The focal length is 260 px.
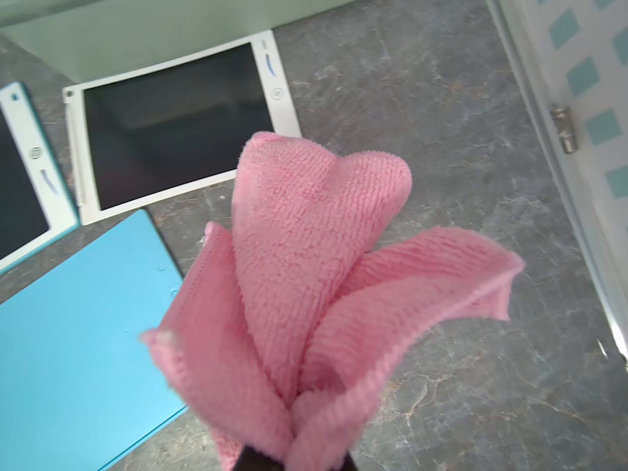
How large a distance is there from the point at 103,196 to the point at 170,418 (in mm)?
227

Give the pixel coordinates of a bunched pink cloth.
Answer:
(310, 245)

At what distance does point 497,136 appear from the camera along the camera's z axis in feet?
1.022

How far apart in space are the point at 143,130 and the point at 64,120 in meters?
0.099

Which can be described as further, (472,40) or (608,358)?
(472,40)

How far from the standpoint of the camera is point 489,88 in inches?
12.59

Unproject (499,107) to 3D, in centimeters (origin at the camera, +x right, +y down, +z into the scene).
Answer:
(21.1, -13.7, 31.7)

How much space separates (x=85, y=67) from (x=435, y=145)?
39.8 cm

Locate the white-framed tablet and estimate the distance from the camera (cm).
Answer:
[170, 126], 28.9 cm

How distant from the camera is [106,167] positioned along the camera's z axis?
27.9 centimetres

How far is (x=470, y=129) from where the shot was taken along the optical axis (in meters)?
0.310

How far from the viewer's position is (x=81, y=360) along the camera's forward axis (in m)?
0.251

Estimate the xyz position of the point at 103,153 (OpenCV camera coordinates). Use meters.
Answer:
(-0.239, -0.087, 0.281)

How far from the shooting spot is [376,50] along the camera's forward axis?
31.8 cm

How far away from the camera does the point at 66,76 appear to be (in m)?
0.272

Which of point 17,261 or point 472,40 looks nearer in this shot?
point 17,261

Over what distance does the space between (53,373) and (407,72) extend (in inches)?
19.15

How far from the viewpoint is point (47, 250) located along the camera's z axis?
26.4 centimetres
